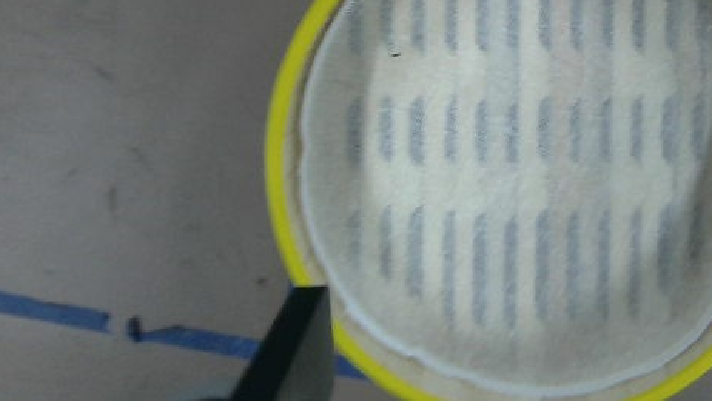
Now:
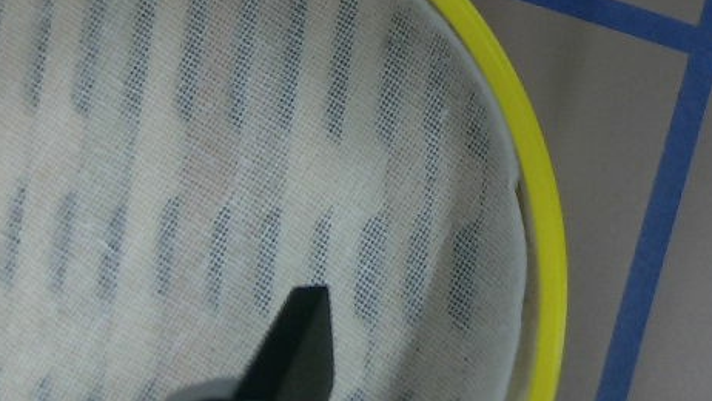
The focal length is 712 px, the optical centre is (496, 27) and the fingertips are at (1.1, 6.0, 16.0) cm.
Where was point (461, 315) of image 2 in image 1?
out of view
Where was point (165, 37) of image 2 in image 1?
out of view
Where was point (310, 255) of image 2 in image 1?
[634, 124]
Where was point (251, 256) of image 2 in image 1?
[599, 128]
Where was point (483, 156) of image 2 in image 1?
out of view
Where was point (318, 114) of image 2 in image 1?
[629, 36]
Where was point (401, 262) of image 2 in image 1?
[690, 123]
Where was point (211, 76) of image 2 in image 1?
[560, 18]
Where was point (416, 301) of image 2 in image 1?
[701, 146]
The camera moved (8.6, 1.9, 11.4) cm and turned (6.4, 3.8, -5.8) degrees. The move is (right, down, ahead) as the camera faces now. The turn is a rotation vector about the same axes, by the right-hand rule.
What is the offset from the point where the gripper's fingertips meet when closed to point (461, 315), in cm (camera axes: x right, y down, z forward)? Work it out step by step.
Match in image 1: out of view, so can't triangulate
Estimated depth ~ 20.0 cm
Right of the camera = (x - centre x) * depth / focal length = (461 - 496) * 20.0 / 712 = -1.0 cm
Down from the camera = (y - centre y) * depth / focal length = (315 - 27) * 20.0 / 712 = 8.1 cm
From the fingertips = (right, down, depth) - fingertips = (-1.0, 8.1, 20.0) - (1.1, 6.0, 16.0) = (-2.1, 2.1, 4.0) cm
Would closing now pinch that exact spot? no
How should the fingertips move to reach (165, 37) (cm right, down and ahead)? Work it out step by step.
Match in image 1: out of view, so can't triangulate
Estimated depth ~ 20.2 cm
Right of the camera = (x - centre x) * depth / focal length = (165 - 496) * 20.2 / 712 = -9.4 cm
Down from the camera = (y - centre y) * depth / focal length = (37 - 27) * 20.2 / 712 = 0.3 cm
From the fingertips = (right, down, depth) - fingertips = (-9.4, 0.3, 20.2) - (1.1, 6.0, 16.0) = (-10.5, -5.7, 4.2) cm
Would closing now pinch that exact spot? no
